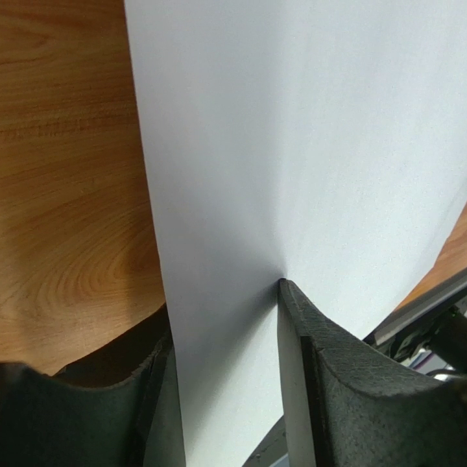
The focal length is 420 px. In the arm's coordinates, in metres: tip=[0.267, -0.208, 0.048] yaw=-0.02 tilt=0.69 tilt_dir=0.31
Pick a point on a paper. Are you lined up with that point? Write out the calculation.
Paper: at (326, 106)
Going straight down, the gripper lands at: (239, 291)
Error right in the image ≈ 0.052 m
Error up in the image ≈ 0.050 m
Image right, in the arm's axes = (cos(yaw), sin(yaw)) = (cos(-0.02), sin(-0.02)) = (1.000, -0.020)
Image up, in the arm's axes = (-sin(yaw), cos(yaw)) = (0.020, 1.000)
Move = error right * image right + error up * image up = 0.052 * (1.000, -0.020) + 0.050 * (0.020, 1.000) = (0.053, 0.049) m
Goal = tip + move = (0.267, -0.208) + (0.053, 0.049) = (0.320, -0.159) m
Length of the move = sqrt(0.053^2 + 0.049^2) = 0.072 m
Lined up (within 0.02 m)? 0.072 >= 0.02, so no
